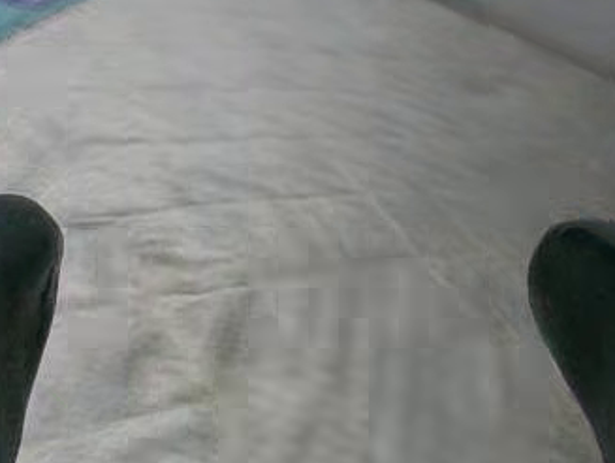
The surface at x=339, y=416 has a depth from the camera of 59.0 cm.
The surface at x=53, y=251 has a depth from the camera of 9.8 cm.
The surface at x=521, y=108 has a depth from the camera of 118.8 cm.
